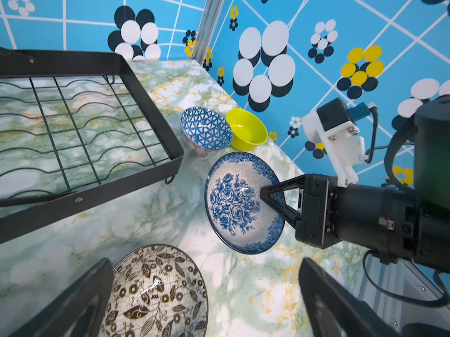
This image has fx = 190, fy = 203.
The remaining forward travel before the fingers are even with the blue-and-white floral bowl near (247, 223) is 14 centimetres.
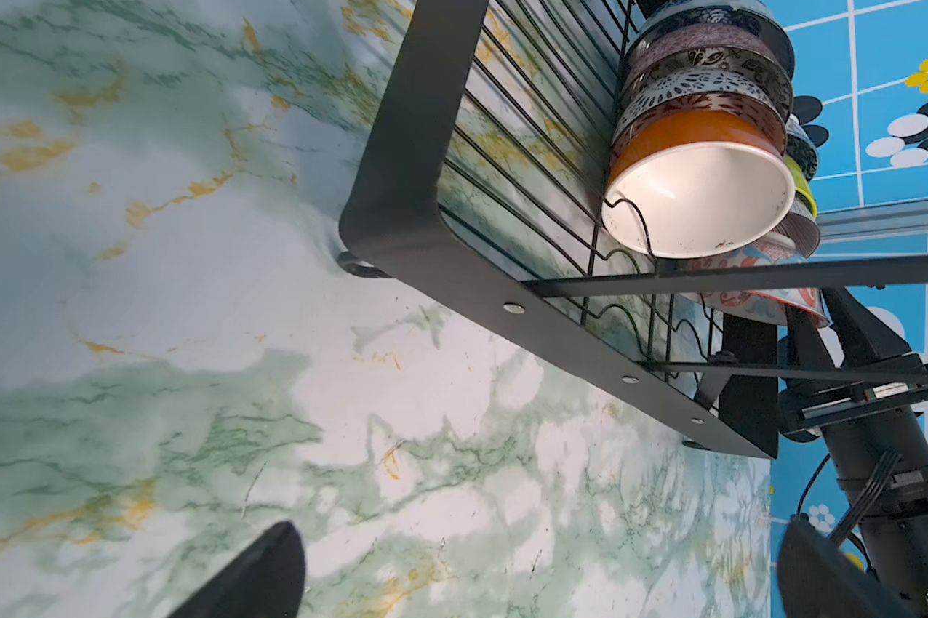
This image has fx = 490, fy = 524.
The remaining forward travel before the fingers are even with the dish rack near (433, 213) is 7 centimetres.
